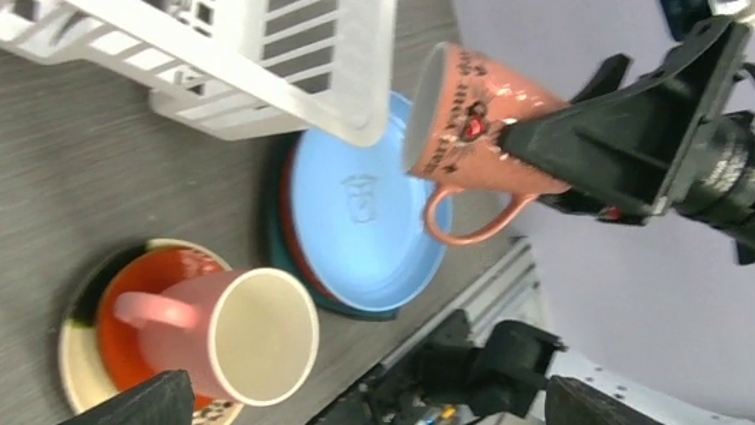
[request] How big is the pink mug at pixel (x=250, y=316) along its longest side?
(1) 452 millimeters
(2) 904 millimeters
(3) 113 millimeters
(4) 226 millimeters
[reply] 3
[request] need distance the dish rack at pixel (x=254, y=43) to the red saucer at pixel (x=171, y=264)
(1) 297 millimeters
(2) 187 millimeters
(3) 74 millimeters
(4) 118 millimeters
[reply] 2
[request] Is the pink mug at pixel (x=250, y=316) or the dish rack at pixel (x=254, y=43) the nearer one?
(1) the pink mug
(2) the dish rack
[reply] 1
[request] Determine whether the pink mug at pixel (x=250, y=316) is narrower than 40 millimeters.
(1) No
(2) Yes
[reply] 1
